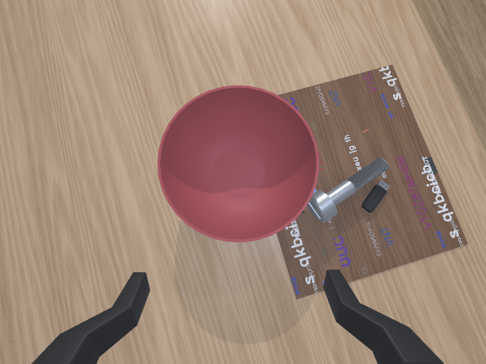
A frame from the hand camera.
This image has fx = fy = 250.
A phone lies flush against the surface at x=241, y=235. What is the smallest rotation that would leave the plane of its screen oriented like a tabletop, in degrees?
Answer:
~74°
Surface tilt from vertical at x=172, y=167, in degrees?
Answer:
~23°
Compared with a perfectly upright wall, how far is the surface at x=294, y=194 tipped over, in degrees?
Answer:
~29°
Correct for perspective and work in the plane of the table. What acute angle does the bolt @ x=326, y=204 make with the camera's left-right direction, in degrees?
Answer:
~34°
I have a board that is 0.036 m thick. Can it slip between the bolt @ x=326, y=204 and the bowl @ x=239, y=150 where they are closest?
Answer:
no
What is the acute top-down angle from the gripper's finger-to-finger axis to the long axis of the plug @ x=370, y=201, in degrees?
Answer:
~51°
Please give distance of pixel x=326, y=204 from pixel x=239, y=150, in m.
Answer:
~0.135 m
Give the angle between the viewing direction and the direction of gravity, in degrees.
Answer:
~9°
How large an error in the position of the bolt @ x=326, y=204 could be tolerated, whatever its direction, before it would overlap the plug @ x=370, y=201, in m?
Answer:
~0.012 m
